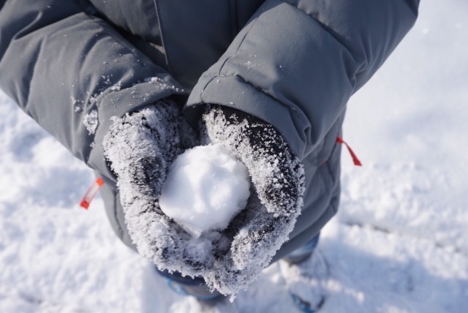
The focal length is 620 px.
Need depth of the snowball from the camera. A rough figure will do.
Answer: 556 millimetres
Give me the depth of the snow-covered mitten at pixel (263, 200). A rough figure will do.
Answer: 539 millimetres
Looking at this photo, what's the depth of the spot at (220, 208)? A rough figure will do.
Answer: 550 millimetres
